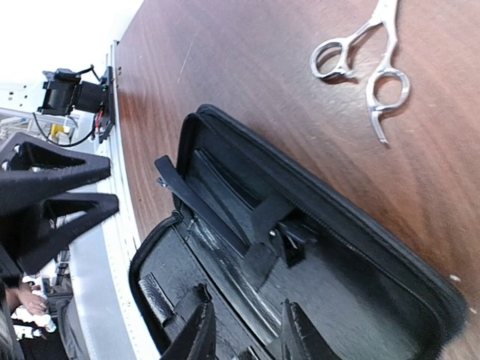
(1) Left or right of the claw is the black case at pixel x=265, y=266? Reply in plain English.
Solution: right
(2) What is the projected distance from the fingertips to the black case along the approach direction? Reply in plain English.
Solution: That'd be 5.3 centimetres.
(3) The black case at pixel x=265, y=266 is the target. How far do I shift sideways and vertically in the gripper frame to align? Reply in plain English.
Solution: It's 1.2 centimetres to the right and 2.3 centimetres down in the gripper's frame.
